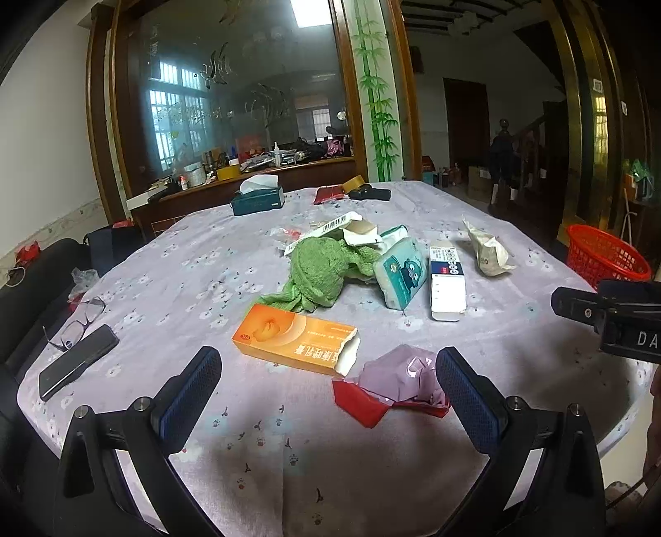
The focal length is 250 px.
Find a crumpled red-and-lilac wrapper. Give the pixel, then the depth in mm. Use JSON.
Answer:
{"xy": [397, 384], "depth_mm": 139}

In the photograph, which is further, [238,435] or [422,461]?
[238,435]

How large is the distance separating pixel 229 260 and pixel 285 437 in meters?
0.347

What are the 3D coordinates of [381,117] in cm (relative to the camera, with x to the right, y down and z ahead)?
(24.7, -74.2, 102.2)

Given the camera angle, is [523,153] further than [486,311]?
Yes

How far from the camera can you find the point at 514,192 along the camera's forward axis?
2455 mm

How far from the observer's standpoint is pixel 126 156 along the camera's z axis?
0.961 meters

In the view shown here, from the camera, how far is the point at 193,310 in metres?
0.301

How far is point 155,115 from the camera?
38.46 inches

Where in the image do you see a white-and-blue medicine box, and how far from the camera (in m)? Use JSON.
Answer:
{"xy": [446, 285], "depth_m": 0.225}

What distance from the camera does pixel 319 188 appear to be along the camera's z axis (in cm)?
78.4

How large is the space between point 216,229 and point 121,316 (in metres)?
0.352

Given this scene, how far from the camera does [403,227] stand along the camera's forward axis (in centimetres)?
33.1

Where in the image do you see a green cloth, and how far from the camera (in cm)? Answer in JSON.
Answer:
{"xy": [320, 271], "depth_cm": 24.8}

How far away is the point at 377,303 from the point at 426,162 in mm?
4402

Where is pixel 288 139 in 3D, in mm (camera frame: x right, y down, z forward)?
(-187, -629, 1058)

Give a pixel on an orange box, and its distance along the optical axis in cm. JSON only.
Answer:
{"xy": [296, 345], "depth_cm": 19.7}

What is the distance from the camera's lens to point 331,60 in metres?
0.840

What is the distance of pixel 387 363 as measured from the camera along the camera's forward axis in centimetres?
15.2

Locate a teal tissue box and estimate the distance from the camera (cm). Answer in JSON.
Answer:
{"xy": [258, 200], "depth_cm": 67.8}

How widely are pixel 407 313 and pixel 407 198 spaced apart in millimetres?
461

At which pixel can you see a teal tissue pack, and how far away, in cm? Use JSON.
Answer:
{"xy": [401, 275], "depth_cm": 24.5}

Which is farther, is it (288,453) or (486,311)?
(486,311)
